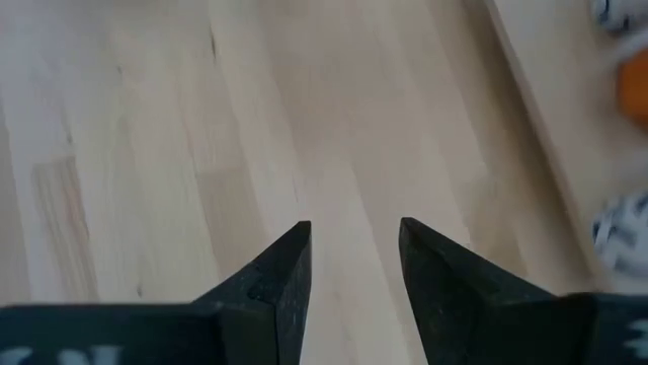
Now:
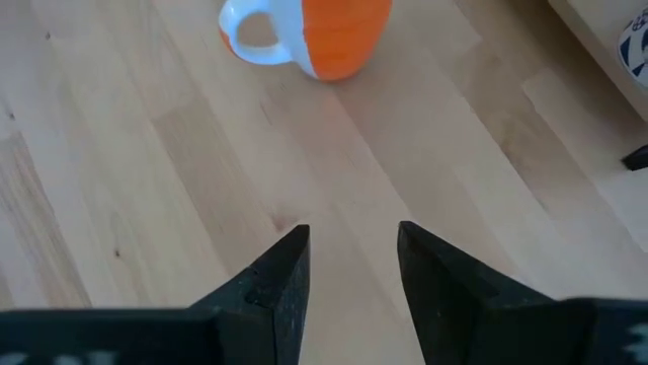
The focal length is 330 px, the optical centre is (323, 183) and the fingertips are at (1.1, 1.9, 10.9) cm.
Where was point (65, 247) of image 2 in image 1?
[93, 276]
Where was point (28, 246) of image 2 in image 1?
[63, 273]
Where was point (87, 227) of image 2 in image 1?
[117, 262]
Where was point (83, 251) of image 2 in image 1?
[109, 284]
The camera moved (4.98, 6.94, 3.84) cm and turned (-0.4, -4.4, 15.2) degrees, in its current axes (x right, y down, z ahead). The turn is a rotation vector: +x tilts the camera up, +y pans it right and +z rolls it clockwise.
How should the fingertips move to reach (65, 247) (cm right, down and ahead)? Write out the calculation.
In image 1: (93, 276)
Lens distortion: small
Without the rotation = (93, 276) rotated by (0.4, 4.4, -15.2) degrees = (159, 320)
Disparity in x = 159 - 65 = 94 px
Pixels from centre = 159 - 323 = -164 px
Depth = (focal length * move right - pixels from centre * move ahead) / disparity = (330 * 4.98 - (-164) * 3.84) / 94 = (1643.4 - (-629.76)) / 94 = 2273.16 / 94 = 24.2 cm
Right of the camera ~ -19.2 cm
Down from the camera ~ 4.8 cm
From the fingertips = (right, down, depth) - fingertips = (-19.2, 4.8, 24.2) - (1.1, 1.9, 10.9) = (-20.3, 2.9, 13.3) cm
Between the fingers? no
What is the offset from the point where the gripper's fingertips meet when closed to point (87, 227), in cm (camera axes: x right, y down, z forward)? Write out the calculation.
In image 1: (117, 262)
Lens distortion: small
Without the rotation = (117, 262) rotated by (0.4, 4.4, -15.2) degrees = (177, 302)
Disparity in x = 177 - 87 = 90 px
Pixels from centre = 177 - 323 = -146 px
Depth = (focal length * move right - pixels from centre * move ahead) / disparity = (330 * 4.98 - (-146) * 3.84) / 90 = (1643.4 - (-560.64)) / 90 = 2204.04 / 90 = 24.5 cm
Right of the camera ~ -17.8 cm
Down from the camera ~ 3.3 cm
From the fingertips = (right, down, depth) - fingertips = (-17.8, 3.3, 24.5) - (1.1, 1.9, 10.9) = (-18.9, 1.4, 13.6) cm
Between the fingers? no
